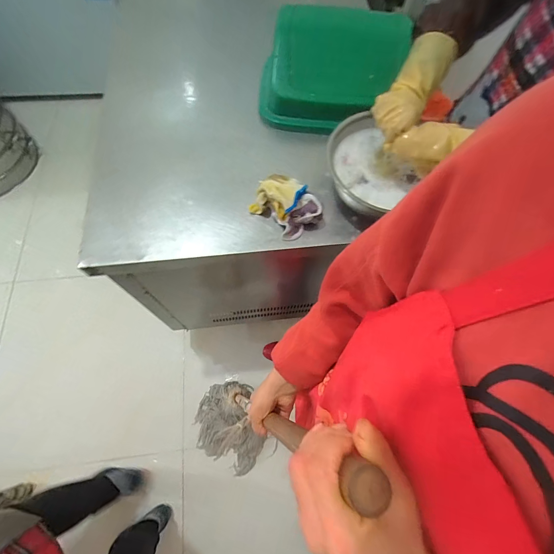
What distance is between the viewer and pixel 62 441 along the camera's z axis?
1223mm

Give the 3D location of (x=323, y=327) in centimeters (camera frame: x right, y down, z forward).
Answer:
(6.2, 6.6, 40.1)

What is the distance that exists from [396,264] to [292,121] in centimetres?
62.2

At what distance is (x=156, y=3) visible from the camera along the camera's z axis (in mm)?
1116

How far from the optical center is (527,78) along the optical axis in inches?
17.93

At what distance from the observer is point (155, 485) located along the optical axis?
1.168 meters

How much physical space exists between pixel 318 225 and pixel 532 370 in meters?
0.528

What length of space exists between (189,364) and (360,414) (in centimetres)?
112.5

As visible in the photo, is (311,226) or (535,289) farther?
(311,226)

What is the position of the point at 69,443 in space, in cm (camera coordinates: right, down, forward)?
(-83.2, 66.7, 123.2)

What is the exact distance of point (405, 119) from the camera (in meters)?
0.527

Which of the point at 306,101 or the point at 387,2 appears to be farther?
the point at 387,2

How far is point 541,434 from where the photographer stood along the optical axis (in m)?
0.147

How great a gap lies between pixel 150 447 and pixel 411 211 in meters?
1.508

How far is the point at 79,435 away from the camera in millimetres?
1255

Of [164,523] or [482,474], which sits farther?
[164,523]

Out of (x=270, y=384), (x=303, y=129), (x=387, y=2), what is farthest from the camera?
(x=387, y=2)

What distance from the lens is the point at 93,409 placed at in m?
1.305

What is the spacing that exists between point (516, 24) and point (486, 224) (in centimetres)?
58.4

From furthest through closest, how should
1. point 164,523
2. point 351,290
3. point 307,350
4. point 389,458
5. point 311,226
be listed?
point 164,523
point 311,226
point 307,350
point 351,290
point 389,458

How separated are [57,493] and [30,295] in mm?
877

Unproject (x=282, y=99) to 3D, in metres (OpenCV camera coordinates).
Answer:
(0.013, -0.413, 0.703)

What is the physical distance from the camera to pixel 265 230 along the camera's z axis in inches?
25.40
